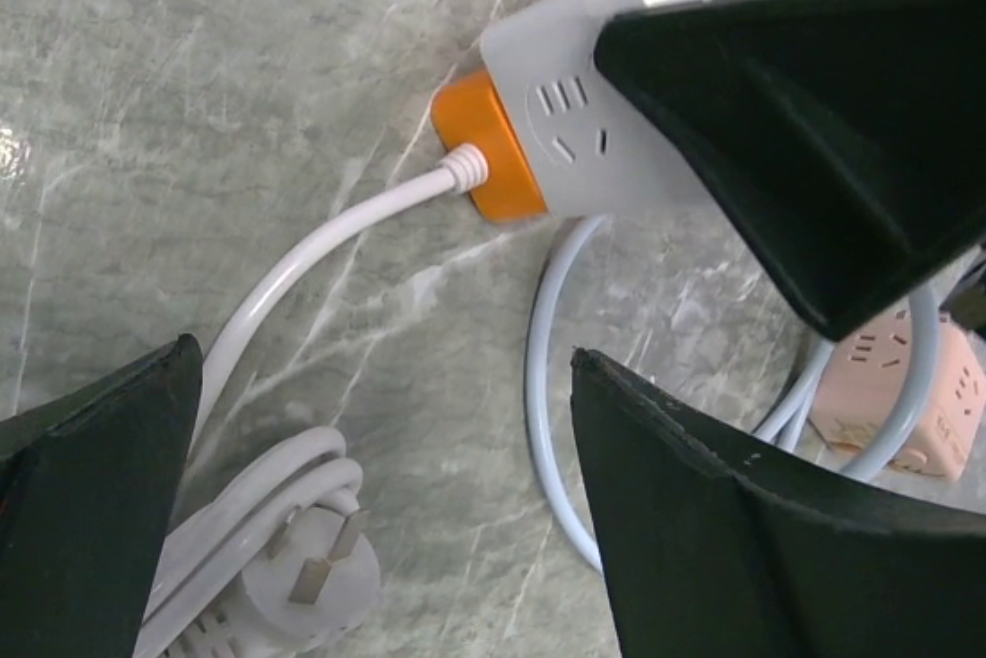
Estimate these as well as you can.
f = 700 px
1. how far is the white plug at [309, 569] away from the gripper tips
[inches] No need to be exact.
approximately 2 inches
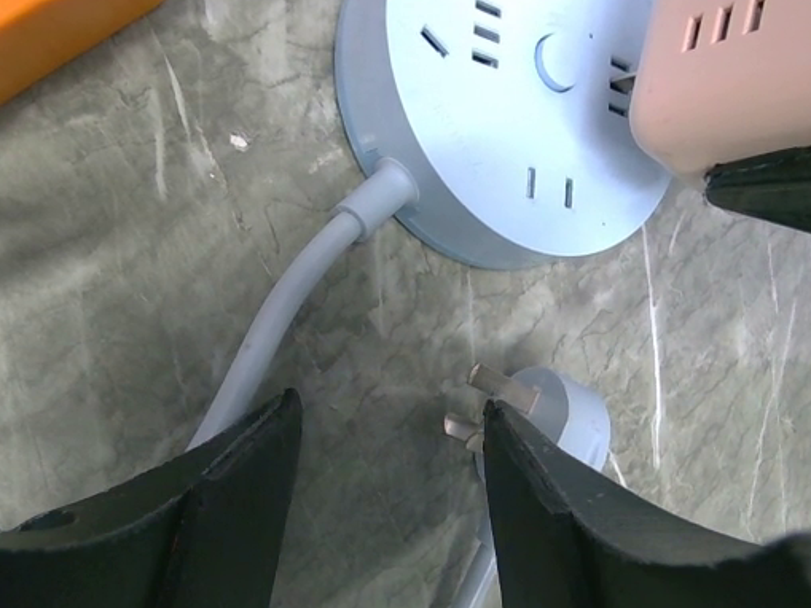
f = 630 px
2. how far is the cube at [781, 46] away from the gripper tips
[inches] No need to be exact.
approximately 4 inches
